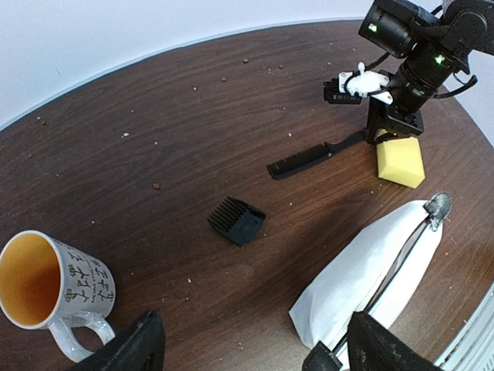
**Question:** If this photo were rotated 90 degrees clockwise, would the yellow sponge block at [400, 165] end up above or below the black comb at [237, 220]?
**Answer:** Below.

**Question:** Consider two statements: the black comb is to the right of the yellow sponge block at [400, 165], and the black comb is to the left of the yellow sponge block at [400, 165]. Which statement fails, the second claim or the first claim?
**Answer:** The first claim.

